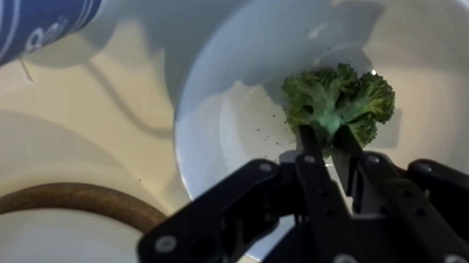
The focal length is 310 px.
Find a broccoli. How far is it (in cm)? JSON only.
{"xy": [339, 100], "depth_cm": 17.5}
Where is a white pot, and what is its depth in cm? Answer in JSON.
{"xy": [65, 238], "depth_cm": 17.7}
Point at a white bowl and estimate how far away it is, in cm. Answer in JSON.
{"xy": [450, 82], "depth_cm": 18.4}
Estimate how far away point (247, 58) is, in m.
0.181
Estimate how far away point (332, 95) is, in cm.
17.2
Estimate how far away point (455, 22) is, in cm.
15.2
